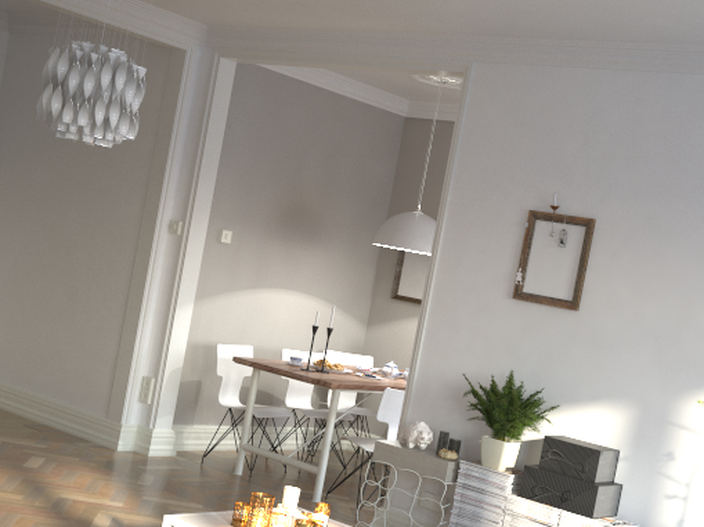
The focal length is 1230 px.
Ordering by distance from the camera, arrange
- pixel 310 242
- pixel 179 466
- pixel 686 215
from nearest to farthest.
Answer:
pixel 686 215 → pixel 179 466 → pixel 310 242

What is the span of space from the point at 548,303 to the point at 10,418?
4143mm

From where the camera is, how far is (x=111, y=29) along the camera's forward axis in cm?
849

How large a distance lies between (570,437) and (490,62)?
6.79ft

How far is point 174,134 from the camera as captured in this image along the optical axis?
8036 millimetres

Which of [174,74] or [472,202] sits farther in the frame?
[174,74]

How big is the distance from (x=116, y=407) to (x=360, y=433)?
2262mm

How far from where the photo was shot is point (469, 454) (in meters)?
6.42

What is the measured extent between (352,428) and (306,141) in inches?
92.0

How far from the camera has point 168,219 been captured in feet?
26.5

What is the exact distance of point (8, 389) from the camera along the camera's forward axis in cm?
883

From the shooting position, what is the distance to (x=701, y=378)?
222 inches

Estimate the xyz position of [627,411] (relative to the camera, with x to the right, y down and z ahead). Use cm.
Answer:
(134, 72, 586)

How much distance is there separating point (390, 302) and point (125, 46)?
278cm

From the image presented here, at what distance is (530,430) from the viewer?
6.20 metres

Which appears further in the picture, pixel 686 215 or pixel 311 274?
pixel 311 274

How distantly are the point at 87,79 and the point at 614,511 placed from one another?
3.20m

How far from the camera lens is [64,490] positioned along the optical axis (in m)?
6.61

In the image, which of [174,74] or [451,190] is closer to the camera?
[451,190]

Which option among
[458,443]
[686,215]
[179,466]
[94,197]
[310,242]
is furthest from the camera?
[310,242]

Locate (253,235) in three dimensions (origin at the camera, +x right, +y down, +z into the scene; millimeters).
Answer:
(-682, -190, 8682)

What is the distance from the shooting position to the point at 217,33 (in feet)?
26.2

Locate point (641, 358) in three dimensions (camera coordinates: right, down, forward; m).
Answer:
(1.40, 0.46, 5.85)
